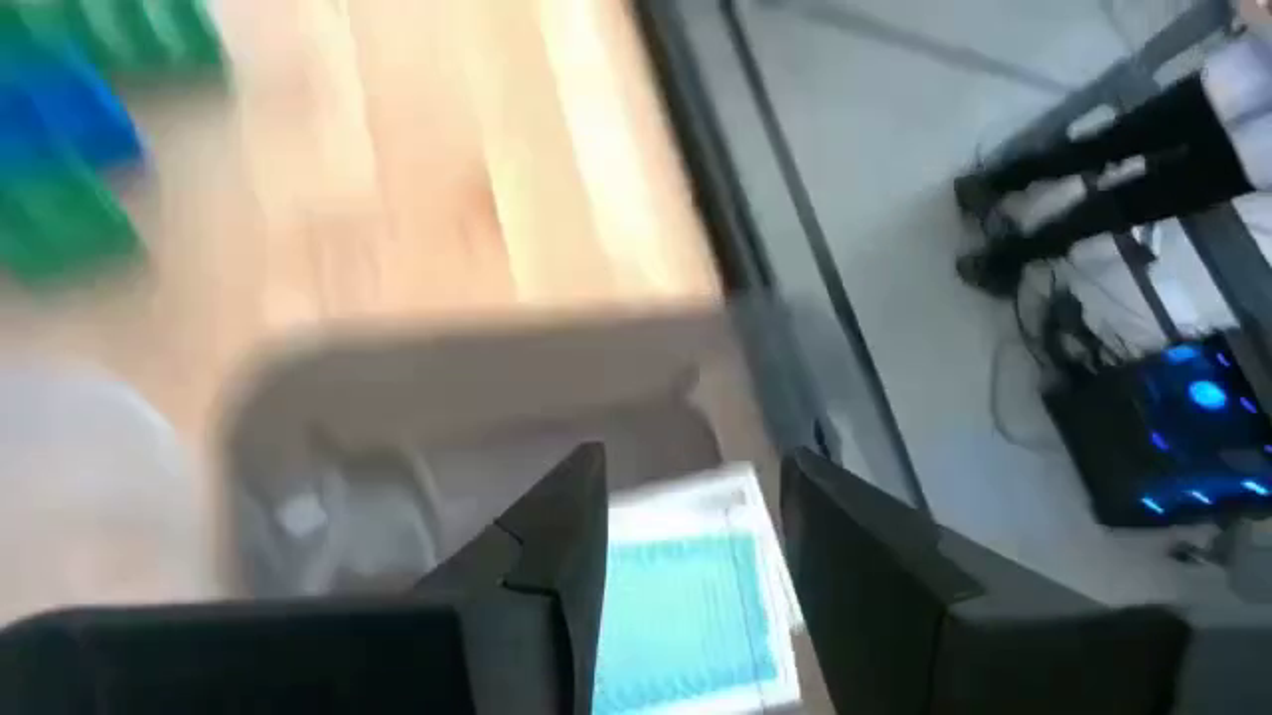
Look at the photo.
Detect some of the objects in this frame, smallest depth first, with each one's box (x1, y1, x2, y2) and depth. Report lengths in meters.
- clear plastic cup: [0, 365, 217, 626], 0.179 m
- green plastic block: [0, 161, 139, 284], 0.181 m
- blue plastic block: [0, 50, 143, 177], 0.190 m
- gray plastic bin: [227, 312, 777, 596], 0.215 m

